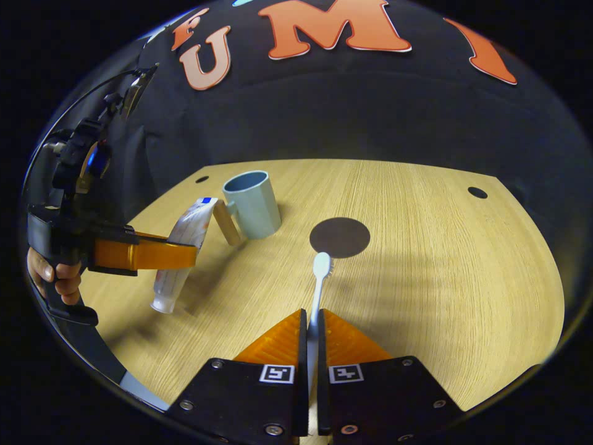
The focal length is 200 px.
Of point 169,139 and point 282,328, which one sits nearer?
point 282,328

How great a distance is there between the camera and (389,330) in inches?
6.72

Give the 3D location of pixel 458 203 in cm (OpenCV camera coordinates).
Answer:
(34.3, -4.9, 31.5)

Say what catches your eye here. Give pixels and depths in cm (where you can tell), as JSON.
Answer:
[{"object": "toothpaste", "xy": [184, 241], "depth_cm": 19.5}, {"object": "toothbrush", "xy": [319, 284]}, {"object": "coaster", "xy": [340, 237]}, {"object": "cup", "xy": [251, 204], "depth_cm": 28.4}, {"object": "desk", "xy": [437, 278], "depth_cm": 20.6}]

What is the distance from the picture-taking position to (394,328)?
0.171 metres

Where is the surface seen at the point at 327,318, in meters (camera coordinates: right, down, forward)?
(0.021, 0.078, 0.125)

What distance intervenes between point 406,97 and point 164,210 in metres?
0.759

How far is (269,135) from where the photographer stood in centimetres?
61.0

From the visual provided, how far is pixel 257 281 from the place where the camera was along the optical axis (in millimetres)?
262

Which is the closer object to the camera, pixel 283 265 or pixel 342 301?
pixel 342 301

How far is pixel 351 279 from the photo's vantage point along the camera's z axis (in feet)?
0.783

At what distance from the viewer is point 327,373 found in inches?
2.40

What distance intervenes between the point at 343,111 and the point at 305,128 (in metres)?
0.139

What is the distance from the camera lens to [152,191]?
710 mm

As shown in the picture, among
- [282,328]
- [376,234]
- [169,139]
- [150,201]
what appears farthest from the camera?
[150,201]

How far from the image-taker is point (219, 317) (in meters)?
0.219

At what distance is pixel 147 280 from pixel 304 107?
62.8 centimetres

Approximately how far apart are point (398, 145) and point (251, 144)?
48.9 cm
